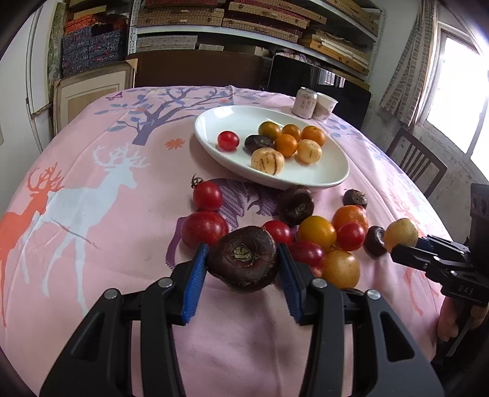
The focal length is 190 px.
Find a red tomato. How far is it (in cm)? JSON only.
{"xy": [202, 226], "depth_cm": 13.8}
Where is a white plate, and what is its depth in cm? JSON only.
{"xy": [330, 171], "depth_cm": 27.7}
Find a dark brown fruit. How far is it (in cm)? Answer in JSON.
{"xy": [296, 203], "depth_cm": 18.6}
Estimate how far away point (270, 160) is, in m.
0.212
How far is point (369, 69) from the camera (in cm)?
111.0
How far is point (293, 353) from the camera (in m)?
0.104
